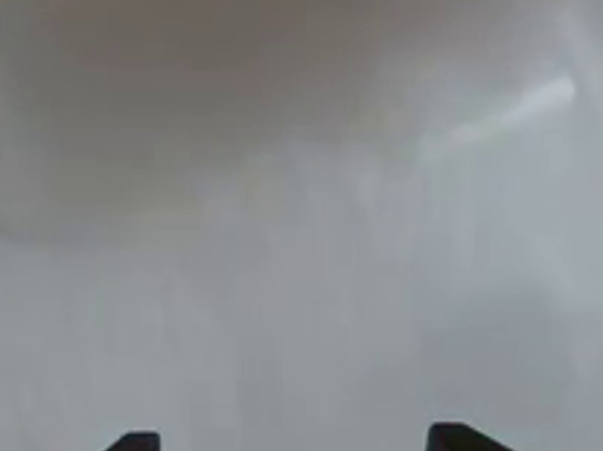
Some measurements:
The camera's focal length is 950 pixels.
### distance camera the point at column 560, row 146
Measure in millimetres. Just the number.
345

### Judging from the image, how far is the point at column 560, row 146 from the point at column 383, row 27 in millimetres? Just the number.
78

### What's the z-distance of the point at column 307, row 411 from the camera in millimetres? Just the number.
352

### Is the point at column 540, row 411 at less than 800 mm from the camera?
yes

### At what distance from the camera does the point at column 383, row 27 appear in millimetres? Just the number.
363

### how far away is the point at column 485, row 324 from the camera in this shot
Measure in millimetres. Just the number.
342

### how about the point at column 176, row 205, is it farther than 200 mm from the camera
yes

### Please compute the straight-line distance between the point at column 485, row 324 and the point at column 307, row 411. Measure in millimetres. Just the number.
72

